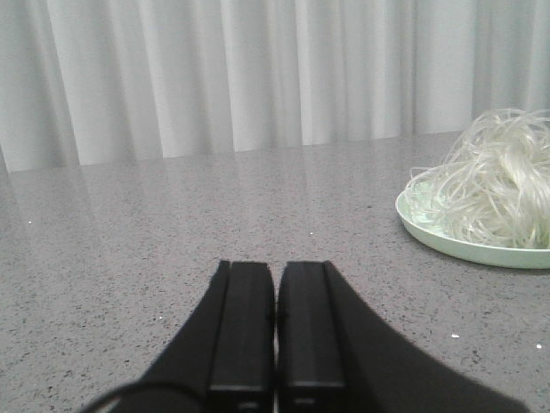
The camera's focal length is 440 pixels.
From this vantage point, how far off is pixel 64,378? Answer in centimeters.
26.5 cm.
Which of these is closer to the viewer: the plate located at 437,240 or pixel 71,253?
The plate located at 437,240.
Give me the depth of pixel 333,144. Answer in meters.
0.785 m.
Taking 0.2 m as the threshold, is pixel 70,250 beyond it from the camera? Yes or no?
Yes.
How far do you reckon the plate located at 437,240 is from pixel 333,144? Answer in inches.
18.2 in.
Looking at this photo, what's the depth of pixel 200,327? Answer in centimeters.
8.5 cm.
